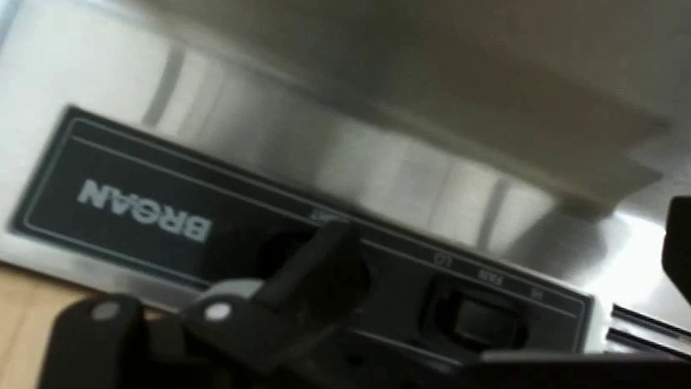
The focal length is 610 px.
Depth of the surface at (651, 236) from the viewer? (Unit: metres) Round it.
0.17

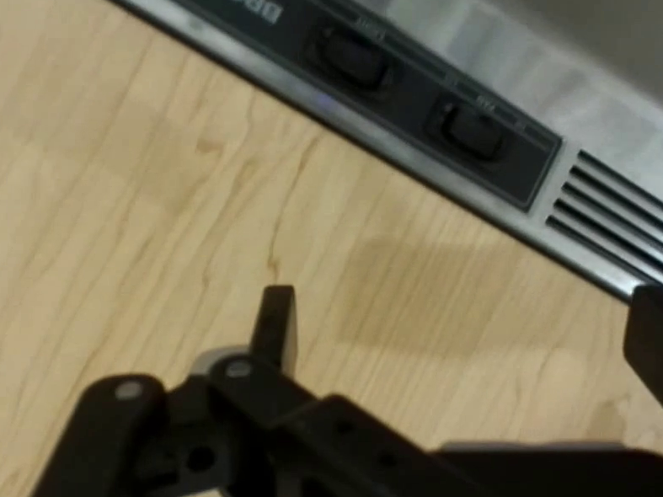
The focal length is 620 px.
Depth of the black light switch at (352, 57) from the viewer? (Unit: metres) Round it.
0.20

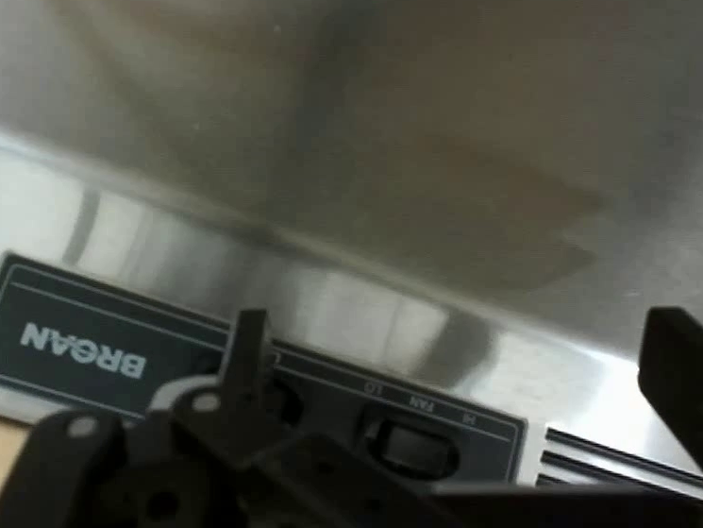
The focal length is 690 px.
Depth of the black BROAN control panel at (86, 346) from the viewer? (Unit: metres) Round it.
0.17

